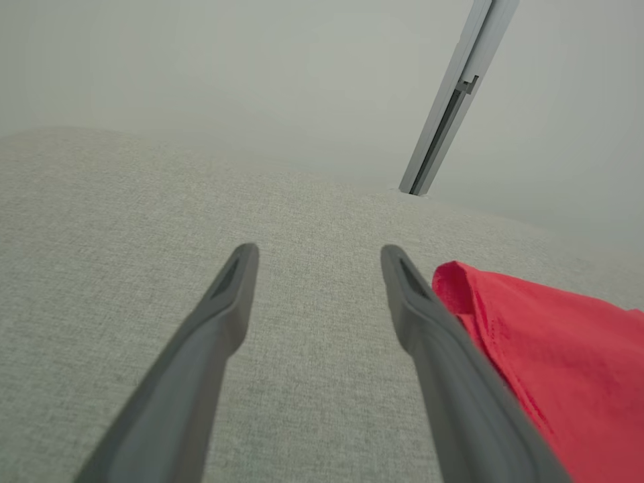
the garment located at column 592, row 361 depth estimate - 19 cm
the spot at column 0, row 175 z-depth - 28 cm
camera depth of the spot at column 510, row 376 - 18 cm
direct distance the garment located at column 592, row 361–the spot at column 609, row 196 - 76 cm
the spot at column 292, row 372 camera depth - 18 cm
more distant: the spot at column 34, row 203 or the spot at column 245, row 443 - the spot at column 34, row 203
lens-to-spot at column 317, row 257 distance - 26 cm
